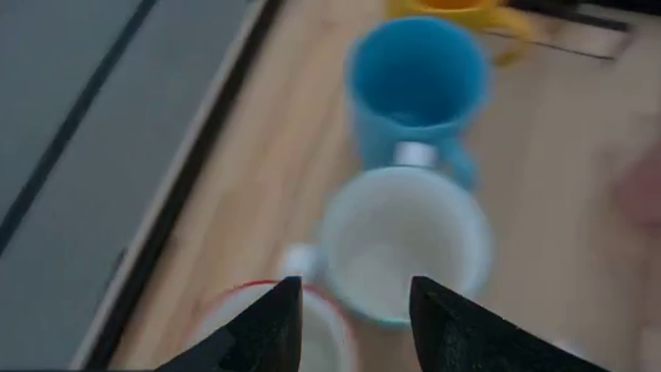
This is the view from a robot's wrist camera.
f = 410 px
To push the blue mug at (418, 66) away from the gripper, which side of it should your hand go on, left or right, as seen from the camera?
left
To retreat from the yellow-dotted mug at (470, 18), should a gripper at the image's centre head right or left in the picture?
left
